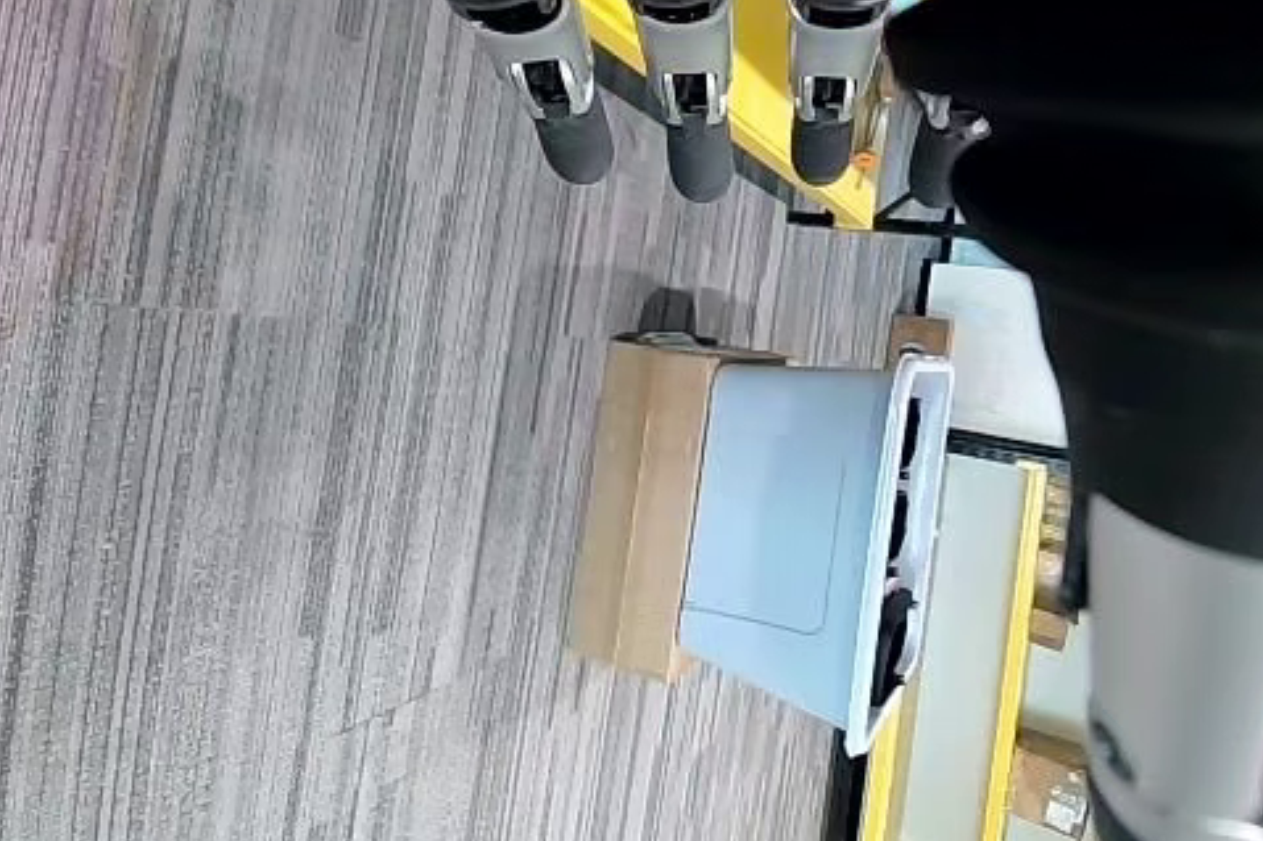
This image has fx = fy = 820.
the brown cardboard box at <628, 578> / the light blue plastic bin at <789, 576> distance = 22 cm.
